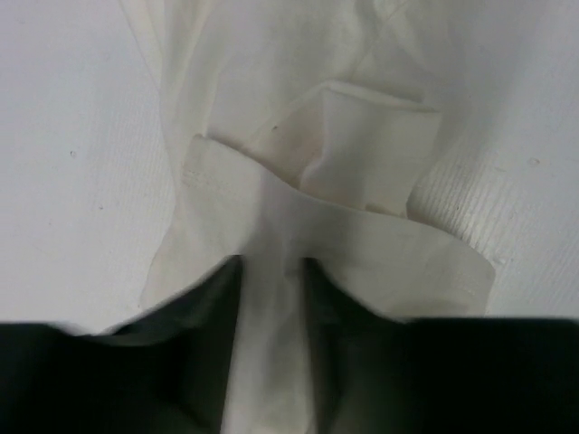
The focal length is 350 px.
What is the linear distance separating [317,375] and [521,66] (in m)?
0.172

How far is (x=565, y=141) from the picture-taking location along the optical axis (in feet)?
0.564

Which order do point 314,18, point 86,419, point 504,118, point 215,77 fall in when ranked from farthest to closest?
1. point 504,118
2. point 215,77
3. point 314,18
4. point 86,419

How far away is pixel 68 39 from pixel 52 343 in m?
0.237

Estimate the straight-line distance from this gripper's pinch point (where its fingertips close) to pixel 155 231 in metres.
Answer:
0.108

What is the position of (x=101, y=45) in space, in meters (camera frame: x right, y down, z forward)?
(-0.109, -0.105, 0.207)

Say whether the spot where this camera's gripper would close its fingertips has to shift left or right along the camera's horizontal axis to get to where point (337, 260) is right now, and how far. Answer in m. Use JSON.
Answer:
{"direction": "right", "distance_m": 0.026}

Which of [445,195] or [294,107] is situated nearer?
[294,107]

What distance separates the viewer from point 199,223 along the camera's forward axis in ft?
0.485

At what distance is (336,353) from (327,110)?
0.290ft

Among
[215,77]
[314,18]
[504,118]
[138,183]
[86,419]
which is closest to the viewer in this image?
[86,419]

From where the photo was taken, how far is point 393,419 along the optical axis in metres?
0.054

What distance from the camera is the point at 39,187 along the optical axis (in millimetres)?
235

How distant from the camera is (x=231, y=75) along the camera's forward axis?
0.478 ft

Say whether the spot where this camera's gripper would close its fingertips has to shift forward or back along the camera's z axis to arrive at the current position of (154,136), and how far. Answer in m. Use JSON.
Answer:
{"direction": "forward", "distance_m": 0.063}

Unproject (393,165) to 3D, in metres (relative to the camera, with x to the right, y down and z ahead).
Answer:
(0.042, -0.022, 0.139)

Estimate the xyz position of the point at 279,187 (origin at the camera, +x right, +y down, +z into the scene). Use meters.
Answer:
(-0.003, -0.013, 0.136)

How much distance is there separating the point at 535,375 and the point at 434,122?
0.406 feet

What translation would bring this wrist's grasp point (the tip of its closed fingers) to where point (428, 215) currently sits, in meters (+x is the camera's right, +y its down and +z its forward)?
(0.083, -0.020, 0.042)

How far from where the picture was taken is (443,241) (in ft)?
0.527

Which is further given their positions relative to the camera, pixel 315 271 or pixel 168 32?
pixel 168 32

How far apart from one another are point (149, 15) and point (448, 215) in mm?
200

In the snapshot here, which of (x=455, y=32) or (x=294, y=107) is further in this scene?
(x=455, y=32)

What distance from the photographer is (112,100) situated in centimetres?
21.3

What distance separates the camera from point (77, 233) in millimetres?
236

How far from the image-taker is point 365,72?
0.456 feet

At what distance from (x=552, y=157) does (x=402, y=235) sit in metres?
0.097
